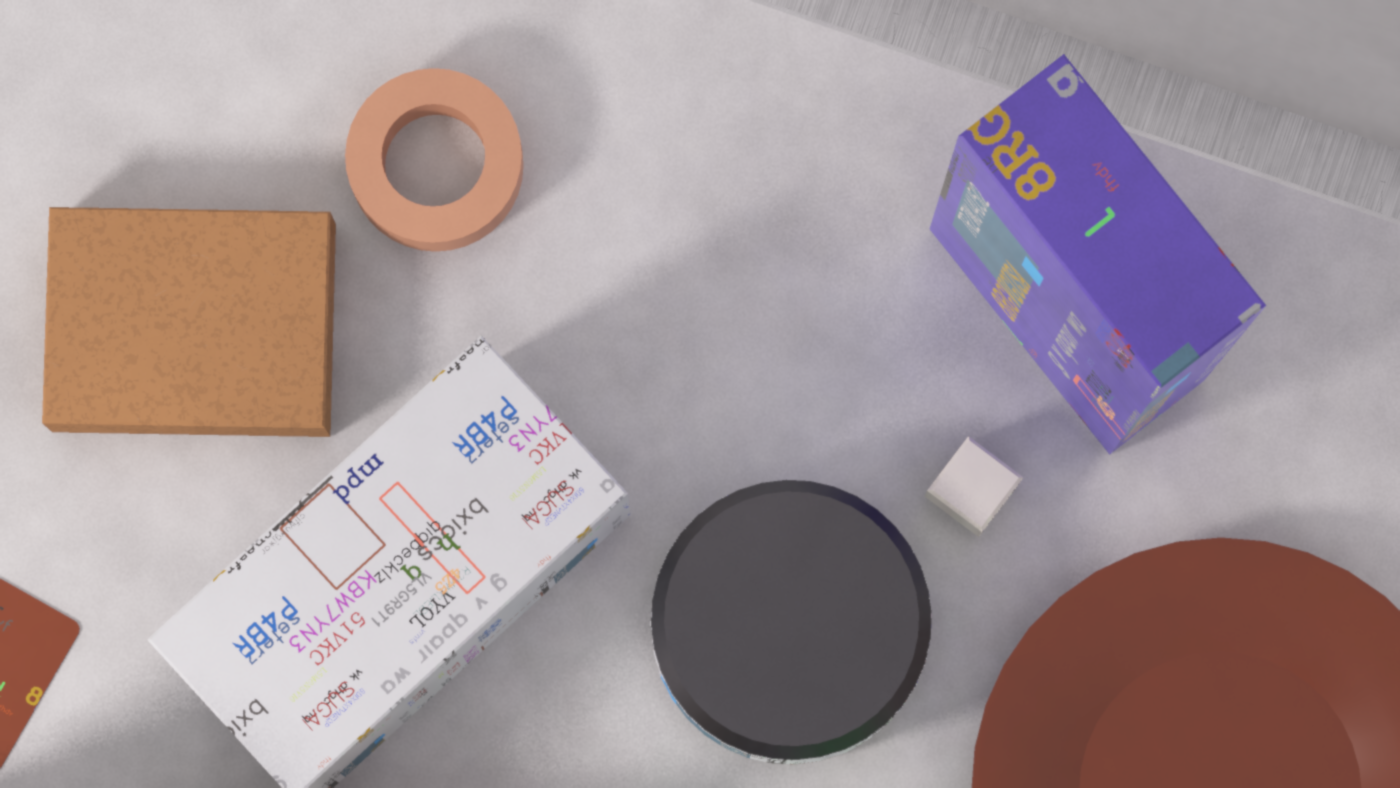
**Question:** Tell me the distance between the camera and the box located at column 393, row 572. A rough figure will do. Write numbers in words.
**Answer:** One hundred forty-eight centimetres.

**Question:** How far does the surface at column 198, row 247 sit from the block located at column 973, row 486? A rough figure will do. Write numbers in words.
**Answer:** Twenty-five centimetres.

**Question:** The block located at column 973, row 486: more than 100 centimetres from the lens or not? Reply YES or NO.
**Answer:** YES.

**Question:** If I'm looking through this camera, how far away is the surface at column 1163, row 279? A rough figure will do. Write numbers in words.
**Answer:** One hundred thirty-nine centimetres.

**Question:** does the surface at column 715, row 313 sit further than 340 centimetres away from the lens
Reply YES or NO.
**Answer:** NO.

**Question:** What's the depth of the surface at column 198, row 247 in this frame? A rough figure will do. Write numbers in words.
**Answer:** One hundred fifty-three centimetres.

